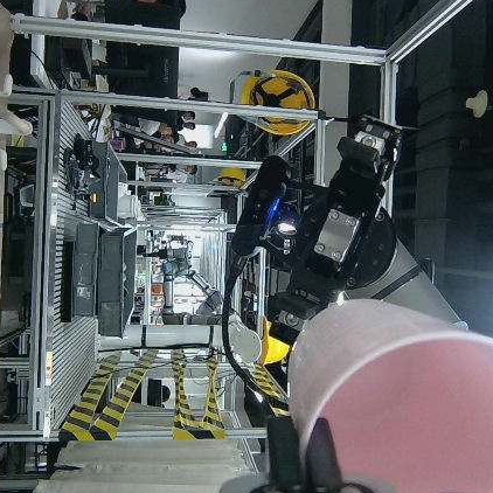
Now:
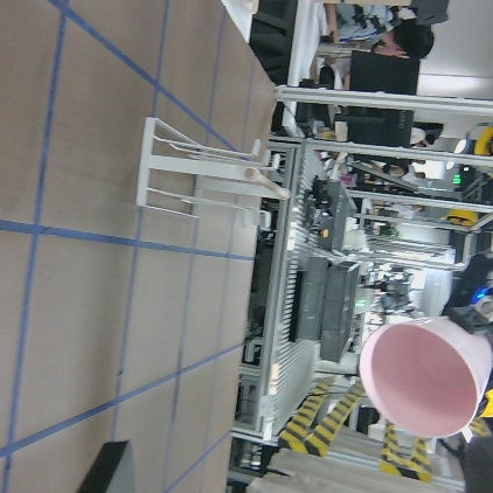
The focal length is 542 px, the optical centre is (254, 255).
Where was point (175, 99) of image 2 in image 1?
out of view
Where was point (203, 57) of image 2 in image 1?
out of view
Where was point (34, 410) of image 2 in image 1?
out of view
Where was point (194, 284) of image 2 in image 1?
out of view
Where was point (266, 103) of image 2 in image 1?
[0, 32]
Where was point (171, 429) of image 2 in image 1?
out of view
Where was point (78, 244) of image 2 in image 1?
out of view
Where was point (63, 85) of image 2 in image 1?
out of view
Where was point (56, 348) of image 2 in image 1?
out of view
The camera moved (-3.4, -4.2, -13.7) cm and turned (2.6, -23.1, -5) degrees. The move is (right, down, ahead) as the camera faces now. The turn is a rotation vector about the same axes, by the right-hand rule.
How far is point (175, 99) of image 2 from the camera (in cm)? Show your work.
In image 1: out of view, so can't triangulate
Estimated depth: about 86.4 cm
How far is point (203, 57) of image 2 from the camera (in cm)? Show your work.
In image 1: out of view, so can't triangulate
Estimated depth: about 95.1 cm
